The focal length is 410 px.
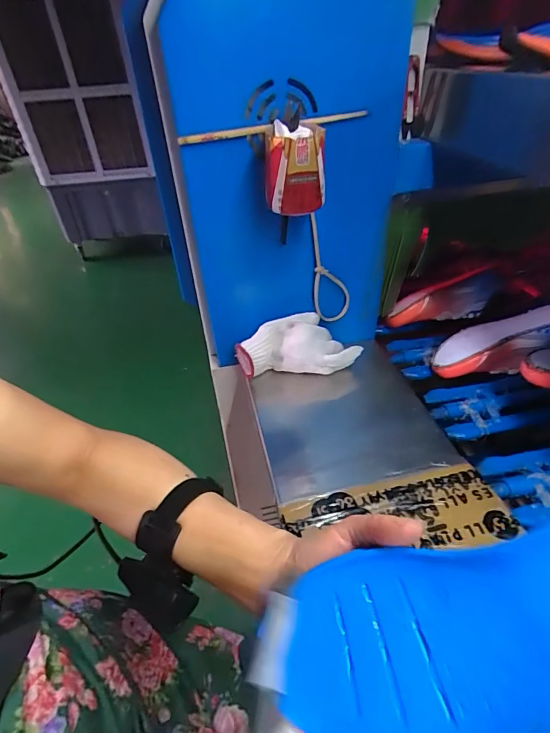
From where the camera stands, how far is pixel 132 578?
1.117ft

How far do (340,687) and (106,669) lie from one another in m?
0.238

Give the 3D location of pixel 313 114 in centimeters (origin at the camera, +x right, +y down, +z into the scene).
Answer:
(4.6, -30.4, 49.0)

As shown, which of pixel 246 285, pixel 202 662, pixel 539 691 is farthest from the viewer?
pixel 246 285

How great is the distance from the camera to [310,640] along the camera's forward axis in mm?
235

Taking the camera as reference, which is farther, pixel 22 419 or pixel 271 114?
pixel 271 114

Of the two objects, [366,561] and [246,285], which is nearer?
[366,561]

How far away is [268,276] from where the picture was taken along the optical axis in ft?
2.566

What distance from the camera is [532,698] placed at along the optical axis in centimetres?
17.5

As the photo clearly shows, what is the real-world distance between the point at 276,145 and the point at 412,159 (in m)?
0.220

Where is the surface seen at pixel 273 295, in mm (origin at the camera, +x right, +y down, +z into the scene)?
(-2, -144, 821)

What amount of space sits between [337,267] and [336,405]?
25.0 centimetres

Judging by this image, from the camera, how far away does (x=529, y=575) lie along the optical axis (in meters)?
0.188

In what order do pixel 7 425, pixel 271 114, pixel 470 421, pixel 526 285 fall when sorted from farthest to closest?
pixel 526 285 > pixel 470 421 > pixel 271 114 > pixel 7 425

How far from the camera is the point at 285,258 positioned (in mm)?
719

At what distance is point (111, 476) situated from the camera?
341mm

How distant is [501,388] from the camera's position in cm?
65.5

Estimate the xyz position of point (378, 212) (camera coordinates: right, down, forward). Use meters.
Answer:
(0.160, -0.238, 0.630)

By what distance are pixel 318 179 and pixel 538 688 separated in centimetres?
46.2

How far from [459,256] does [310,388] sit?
0.562 metres

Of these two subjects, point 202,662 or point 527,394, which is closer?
point 202,662

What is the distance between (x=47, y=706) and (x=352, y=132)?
0.639 m

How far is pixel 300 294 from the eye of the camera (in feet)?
2.591
